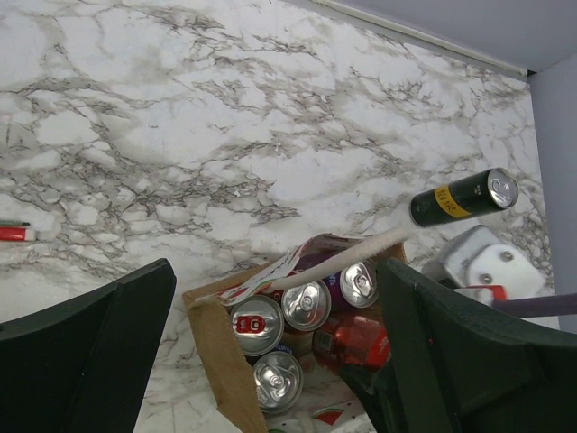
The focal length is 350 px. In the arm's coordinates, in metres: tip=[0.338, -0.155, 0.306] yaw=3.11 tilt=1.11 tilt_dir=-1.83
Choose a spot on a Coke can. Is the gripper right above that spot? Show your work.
Coke can: at (277, 373)
Where the gripper would land: (180, 281)
Error right in the image ≈ 0.074 m
Error up in the image ≈ -0.087 m
Image right, in the arm's axes = (cos(yaw), sin(yaw)) = (cos(3.11), sin(3.11)) = (-1.000, 0.032)
Image up, in the arm's axes = (-sin(yaw), cos(yaw)) = (-0.032, -1.000)
Move = error right · image right + error up · image up = 0.074 · (-1.000, 0.032) + (-0.087) · (-0.032, -1.000) = (-0.071, 0.089) m
New position = tip + move = (0.338, -0.155) + (-0.071, 0.089) = (0.267, -0.066) m
Distance to move = √((-0.071)² + 0.089²) = 0.114 m
Lined up (within 0.02 m)? 0.114 ≥ 0.02, so no
